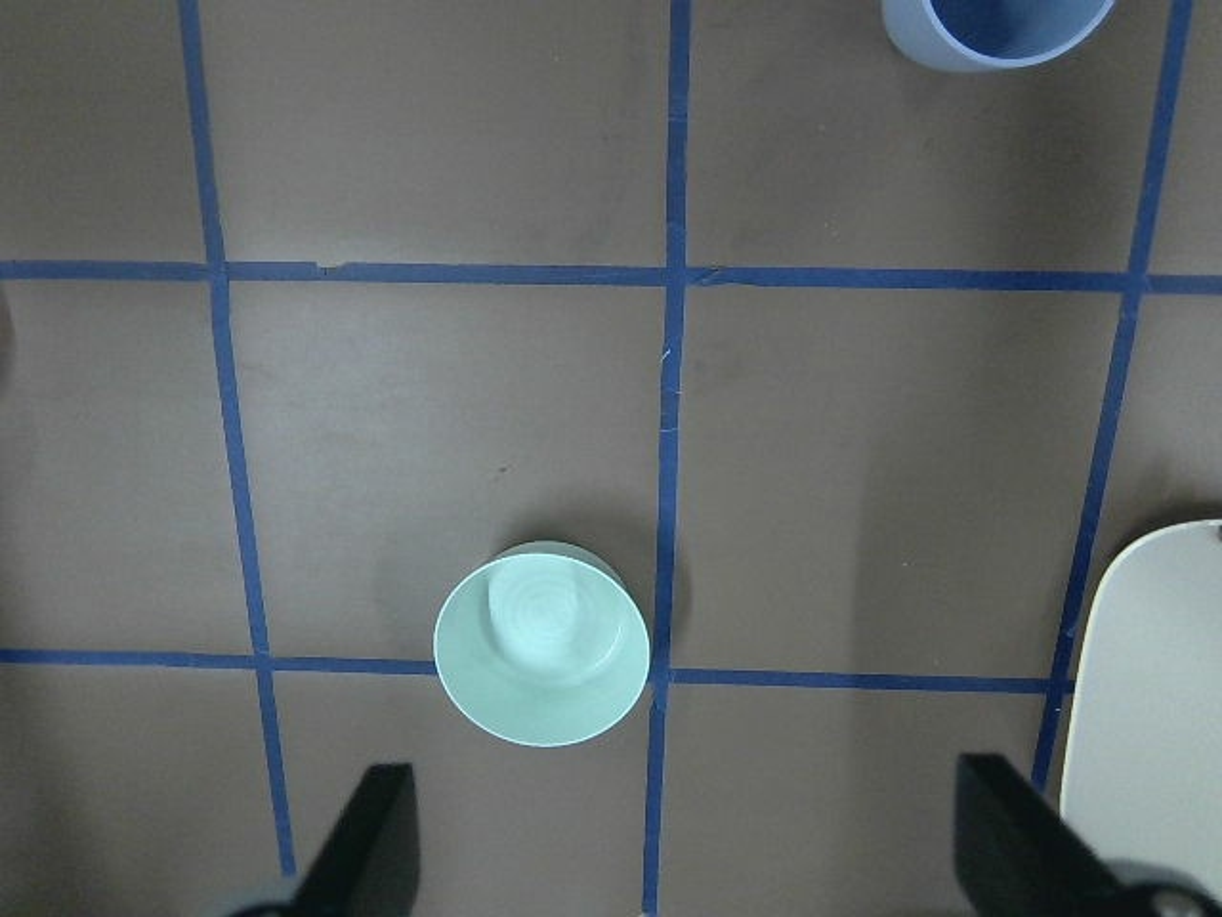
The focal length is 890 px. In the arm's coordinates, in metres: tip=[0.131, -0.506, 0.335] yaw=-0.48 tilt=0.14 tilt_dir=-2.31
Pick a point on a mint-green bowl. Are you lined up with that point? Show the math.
Mint-green bowl: at (541, 639)
Where the gripper would land: (662, 419)
Gap right in the picture ≈ -0.073 m
Gap up in the picture ≈ -0.134 m
Picture right, in the arm's axes = (cos(yaw), sin(yaw)) = (cos(-0.48), sin(-0.48)) = (0.887, -0.462)
Picture up, in the arm's axes = (-sin(yaw), cos(yaw)) = (0.462, 0.887)
Move = gap right * picture right + gap up * picture up = -0.073 * (0.887, -0.462) + (-0.134) * (0.462, 0.887) = (-0.127, -0.085) m
Target = tip + move = (0.131, -0.506) + (-0.127, -0.085) = (0.004, -0.591) m
Distance to move = sqrt((-0.127)^2 + (-0.085)^2) = 0.153 m
Lined up (within 0.02 m)? 0.153 >= 0.02, so no
